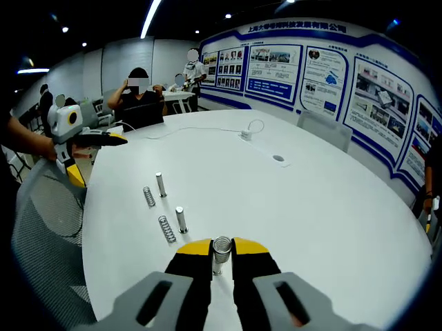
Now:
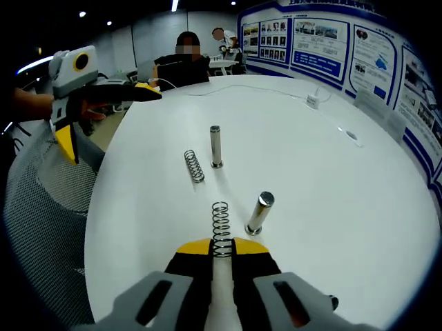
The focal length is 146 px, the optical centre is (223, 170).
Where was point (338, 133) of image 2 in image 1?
[265, 159]
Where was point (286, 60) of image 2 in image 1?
[240, 88]
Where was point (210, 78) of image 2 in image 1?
[164, 118]
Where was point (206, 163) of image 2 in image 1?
[157, 195]
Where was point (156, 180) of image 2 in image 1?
[127, 206]
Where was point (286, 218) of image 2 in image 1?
[204, 223]
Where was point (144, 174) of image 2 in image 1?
[119, 203]
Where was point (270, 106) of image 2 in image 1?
[207, 145]
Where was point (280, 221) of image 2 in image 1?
[200, 225]
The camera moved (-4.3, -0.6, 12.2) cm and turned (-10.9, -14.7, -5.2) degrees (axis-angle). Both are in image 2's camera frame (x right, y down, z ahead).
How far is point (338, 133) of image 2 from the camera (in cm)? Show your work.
Same point in image 1: (265, 159)
Lens distortion: too large to triangulate
Depth by eye ~ 27.5 cm
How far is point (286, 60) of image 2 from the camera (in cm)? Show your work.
Same point in image 1: (240, 88)
Lens distortion: too large to triangulate
Depth by eye ~ 203.0 cm
